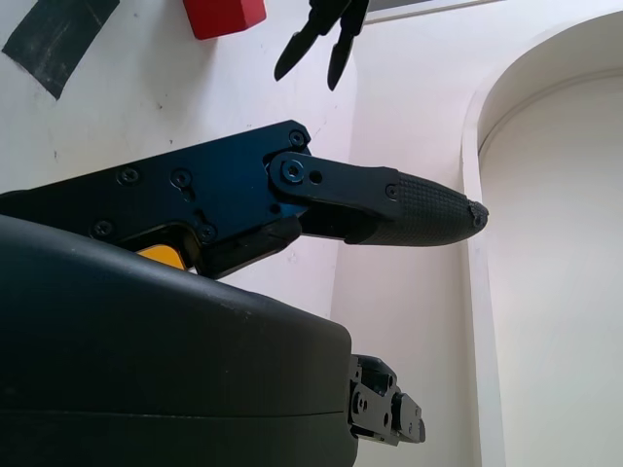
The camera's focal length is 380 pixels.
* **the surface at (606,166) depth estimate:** 96.2 centimeters
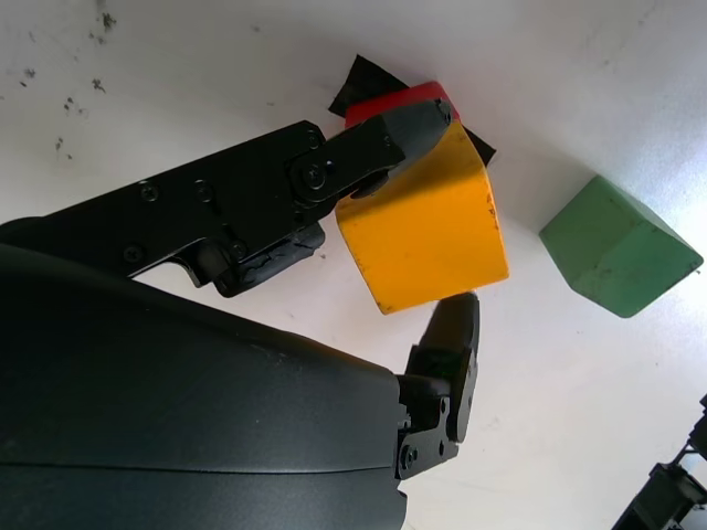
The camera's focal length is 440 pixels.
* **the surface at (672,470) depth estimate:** 23.4 centimeters
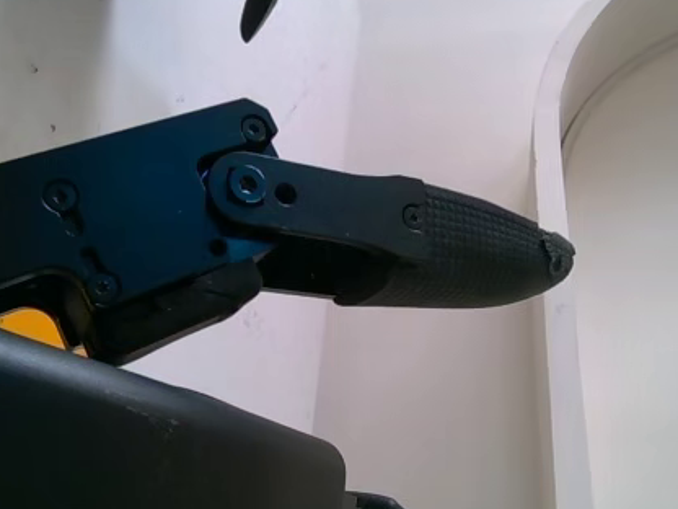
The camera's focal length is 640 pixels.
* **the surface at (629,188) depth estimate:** 106.0 centimeters
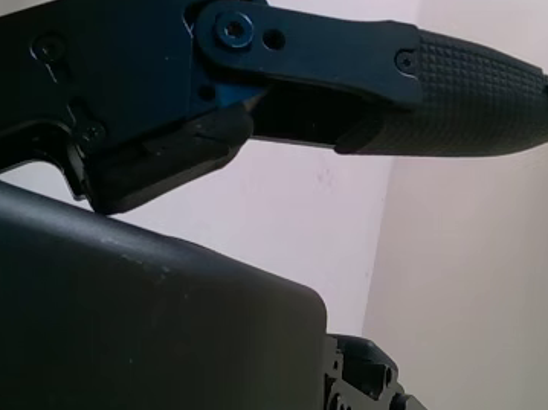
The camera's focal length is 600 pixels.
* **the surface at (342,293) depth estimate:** 55.2 centimeters
